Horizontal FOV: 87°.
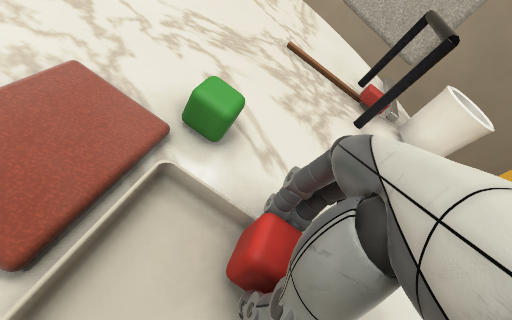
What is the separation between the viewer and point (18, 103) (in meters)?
0.161

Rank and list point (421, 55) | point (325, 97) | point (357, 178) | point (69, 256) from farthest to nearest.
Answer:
point (421, 55) > point (325, 97) > point (69, 256) > point (357, 178)

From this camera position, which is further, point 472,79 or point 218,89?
point 472,79

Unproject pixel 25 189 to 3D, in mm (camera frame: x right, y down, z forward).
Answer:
(-117, 15, 137)

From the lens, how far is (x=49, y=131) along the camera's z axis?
16.1 cm

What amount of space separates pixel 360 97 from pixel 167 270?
0.415 metres

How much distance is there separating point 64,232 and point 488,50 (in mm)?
2997

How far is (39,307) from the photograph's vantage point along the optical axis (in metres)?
0.121

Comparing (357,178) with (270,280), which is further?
(270,280)

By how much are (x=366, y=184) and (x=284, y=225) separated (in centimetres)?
8.5

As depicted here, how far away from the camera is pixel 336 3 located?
233.3 cm

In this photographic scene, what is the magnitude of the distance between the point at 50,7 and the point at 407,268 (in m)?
0.318

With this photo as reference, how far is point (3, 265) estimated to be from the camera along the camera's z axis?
11.9 cm

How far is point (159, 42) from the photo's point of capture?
285 mm

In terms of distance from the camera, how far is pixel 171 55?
0.283 metres

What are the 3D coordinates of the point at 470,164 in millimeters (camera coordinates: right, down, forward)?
(2217, 47, 2790)

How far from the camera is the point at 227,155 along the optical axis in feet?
0.786

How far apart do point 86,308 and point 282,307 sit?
0.097 metres

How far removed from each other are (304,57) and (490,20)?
2531mm

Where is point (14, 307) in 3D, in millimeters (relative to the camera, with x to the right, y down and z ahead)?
(-93, 57, 104)

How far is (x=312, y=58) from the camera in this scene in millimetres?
457

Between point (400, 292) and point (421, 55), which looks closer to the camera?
point (400, 292)

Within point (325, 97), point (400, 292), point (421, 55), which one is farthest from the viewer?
point (421, 55)
